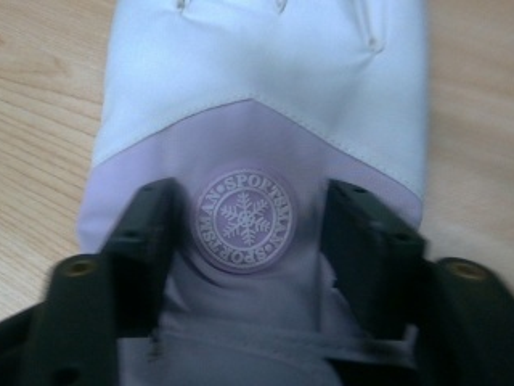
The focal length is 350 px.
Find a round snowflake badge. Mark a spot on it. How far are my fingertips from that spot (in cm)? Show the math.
Where the fingertips would meet: at (242, 213), depth: about 11.2 cm
Round snowflake badge: at (246, 217), depth: about 9.5 cm
Ahead = object depth - fingertip depth = 9.5 - 11.2 = -1.7 cm
Right of the fingertips: about 0.0 cm
Down from the fingertips: about 0.0 cm
Straight-line distance = sqrt(ahead^2 + right^2 + down^2) = sqrt((-1.7)^2 + 0.0^2 + 0.0^2) = 1.7 cm
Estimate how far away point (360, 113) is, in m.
0.103
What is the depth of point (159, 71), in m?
0.110
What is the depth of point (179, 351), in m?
0.092
